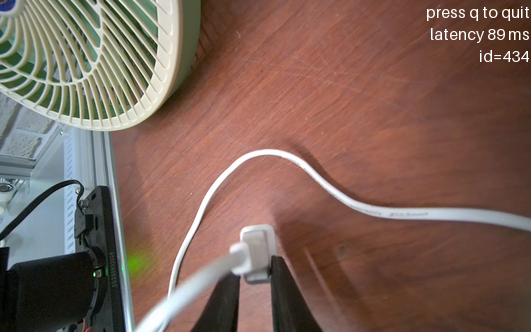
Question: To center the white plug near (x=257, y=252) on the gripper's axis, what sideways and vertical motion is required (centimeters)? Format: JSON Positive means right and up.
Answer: {"right_cm": -0.2, "up_cm": 1.6}

